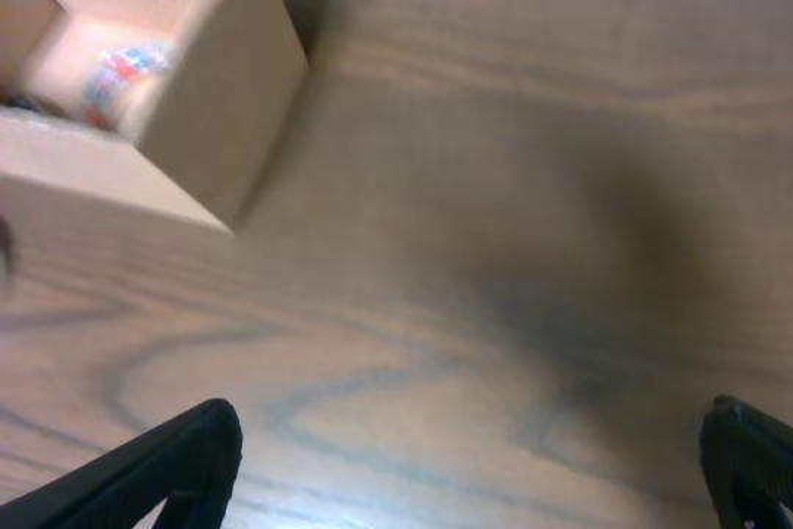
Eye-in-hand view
claw alignment to the box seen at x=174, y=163 (centimetres; positive means right and up): (-14, 2)
TCP to the box along tool axis (centimetres): 15
